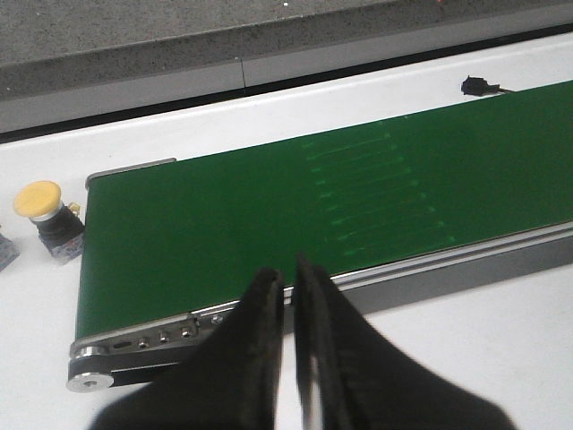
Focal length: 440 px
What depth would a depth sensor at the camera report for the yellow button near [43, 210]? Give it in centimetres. About 36.2 cm from the camera.
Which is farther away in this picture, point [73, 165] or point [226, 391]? I think point [73, 165].
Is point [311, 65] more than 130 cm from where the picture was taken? no
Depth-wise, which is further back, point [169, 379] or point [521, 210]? Point [521, 210], I'd say.
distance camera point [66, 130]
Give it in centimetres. Somewhere near 55.3 cm.
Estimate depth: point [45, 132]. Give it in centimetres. I'd say 54.7 cm.
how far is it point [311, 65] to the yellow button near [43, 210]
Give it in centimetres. The distance is about 35.1 cm.
